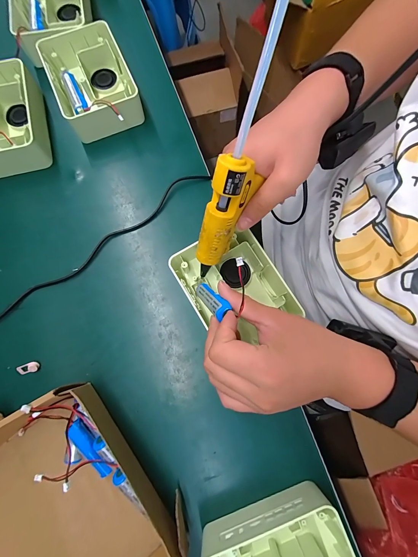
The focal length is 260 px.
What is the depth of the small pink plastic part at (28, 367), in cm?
31.7
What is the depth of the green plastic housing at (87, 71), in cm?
38.0
